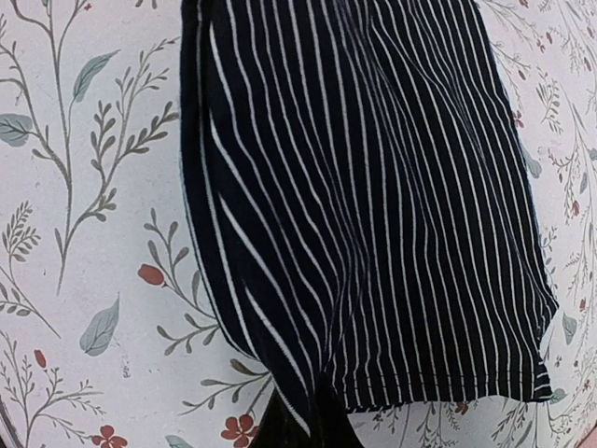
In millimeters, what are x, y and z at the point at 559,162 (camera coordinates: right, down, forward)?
(181, -41, 168)

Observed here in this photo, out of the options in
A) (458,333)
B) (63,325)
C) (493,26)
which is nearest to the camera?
(63,325)

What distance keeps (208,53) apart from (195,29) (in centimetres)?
1.7

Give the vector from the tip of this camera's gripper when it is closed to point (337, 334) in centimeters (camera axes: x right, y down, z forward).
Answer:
(1.3, -0.9, 2.3)

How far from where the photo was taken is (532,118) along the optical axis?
162mm

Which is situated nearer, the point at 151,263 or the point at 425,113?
the point at 151,263

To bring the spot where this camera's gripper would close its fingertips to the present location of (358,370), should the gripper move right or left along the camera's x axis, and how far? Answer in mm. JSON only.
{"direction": "right", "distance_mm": 23}

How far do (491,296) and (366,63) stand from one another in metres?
0.123

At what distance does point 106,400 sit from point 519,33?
0.331 metres

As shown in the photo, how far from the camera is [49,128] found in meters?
0.102

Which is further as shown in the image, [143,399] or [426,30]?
[426,30]

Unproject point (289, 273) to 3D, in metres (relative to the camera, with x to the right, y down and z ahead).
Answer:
(-0.004, 0.019, 0.112)

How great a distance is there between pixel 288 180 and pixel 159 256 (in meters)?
0.057

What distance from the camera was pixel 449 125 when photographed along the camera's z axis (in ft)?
0.440

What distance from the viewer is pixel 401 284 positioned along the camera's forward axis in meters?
0.126

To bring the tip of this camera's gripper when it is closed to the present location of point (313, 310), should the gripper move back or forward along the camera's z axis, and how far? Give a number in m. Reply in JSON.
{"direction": "forward", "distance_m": 0.019}

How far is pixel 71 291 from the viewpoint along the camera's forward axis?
0.339ft

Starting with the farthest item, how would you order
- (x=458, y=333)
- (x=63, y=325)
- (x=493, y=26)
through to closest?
1. (x=493, y=26)
2. (x=458, y=333)
3. (x=63, y=325)

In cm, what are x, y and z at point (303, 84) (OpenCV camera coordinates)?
(0.1, -5.4, 11.8)

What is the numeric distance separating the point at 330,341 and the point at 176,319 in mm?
60

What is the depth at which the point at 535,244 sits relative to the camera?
146 mm

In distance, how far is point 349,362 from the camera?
0.395ft

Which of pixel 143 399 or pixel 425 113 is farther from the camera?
pixel 425 113

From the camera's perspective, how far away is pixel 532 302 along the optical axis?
13.4cm

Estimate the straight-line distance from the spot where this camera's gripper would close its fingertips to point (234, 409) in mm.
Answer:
46

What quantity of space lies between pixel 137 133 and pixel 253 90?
0.161ft

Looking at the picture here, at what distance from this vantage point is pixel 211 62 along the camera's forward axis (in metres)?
0.113
